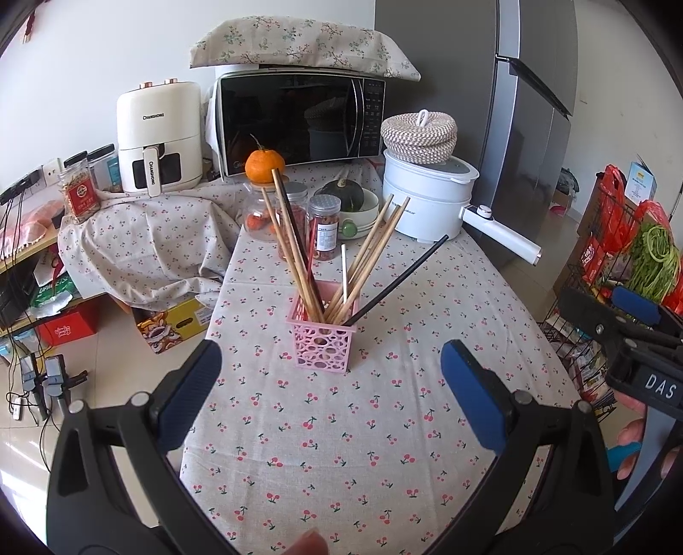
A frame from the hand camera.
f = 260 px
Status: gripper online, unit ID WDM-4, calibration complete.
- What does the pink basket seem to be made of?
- plastic
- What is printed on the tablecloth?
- small red cherries
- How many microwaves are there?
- one
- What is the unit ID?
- WDM-4
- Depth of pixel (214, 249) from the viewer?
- Roughly 63 cm.
